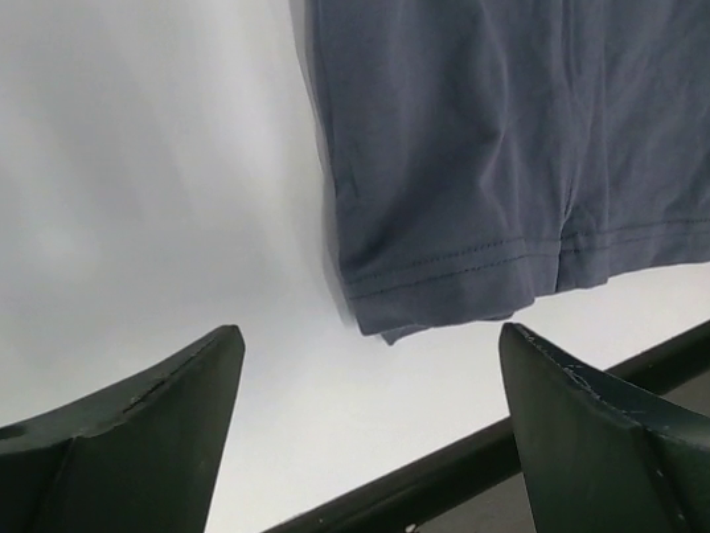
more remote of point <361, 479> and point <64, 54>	point <361, 479>
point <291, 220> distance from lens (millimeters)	187
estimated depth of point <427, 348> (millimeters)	224
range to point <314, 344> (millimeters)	202
